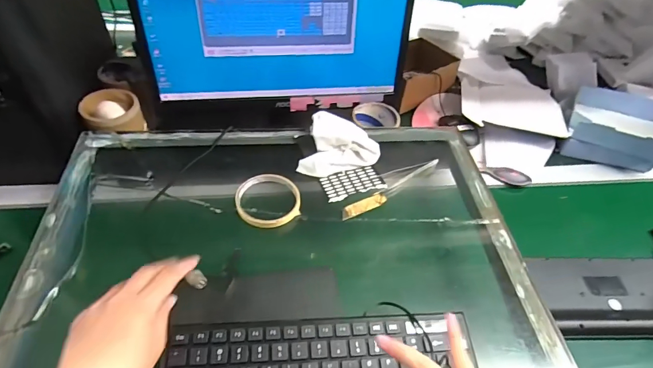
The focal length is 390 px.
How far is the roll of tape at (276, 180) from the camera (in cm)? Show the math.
Endpoints: (234, 201), (301, 201)
True size ≈ 8.9 cm
Size in the image = 301 - 234 = 67 px
Depth = focal length · true size / size in the image = 390 · 8.9 / 67 = 51.8 cm
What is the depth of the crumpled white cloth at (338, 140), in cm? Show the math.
Endpoints: (299, 160), (377, 160)
True size ≈ 11.8 cm
Size in the image = 377 - 299 = 78 px
Depth = focal length · true size / size in the image = 390 · 11.8 / 78 = 59.0 cm
